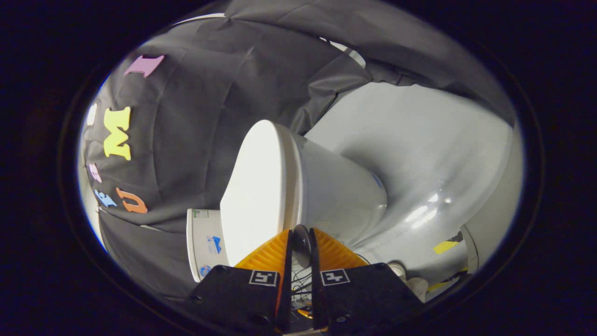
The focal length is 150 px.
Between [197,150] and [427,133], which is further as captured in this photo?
[197,150]

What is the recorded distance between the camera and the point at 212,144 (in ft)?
2.569

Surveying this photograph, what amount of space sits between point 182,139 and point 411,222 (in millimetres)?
1123

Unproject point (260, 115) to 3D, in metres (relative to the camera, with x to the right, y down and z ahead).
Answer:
(-0.251, -0.374, 0.814)

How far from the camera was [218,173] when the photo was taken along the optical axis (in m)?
0.938

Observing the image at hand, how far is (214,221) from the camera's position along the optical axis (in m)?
0.486

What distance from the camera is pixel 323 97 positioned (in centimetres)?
77.5

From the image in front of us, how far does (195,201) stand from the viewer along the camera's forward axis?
0.966m

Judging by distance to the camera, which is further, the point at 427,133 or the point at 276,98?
the point at 276,98

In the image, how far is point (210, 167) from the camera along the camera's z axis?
87.5cm

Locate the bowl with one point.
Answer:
(340,191)

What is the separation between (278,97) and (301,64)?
264mm

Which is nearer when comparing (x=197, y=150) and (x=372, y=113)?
(x=372, y=113)

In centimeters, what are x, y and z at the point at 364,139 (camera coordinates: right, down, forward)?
(24.2, -13.7, 54.1)

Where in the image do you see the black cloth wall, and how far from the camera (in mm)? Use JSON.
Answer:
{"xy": [196, 140], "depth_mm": 703}

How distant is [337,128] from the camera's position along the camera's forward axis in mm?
696

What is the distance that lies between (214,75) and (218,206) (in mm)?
1155

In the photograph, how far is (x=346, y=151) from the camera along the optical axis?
60.6cm

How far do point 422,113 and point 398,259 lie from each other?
526 mm
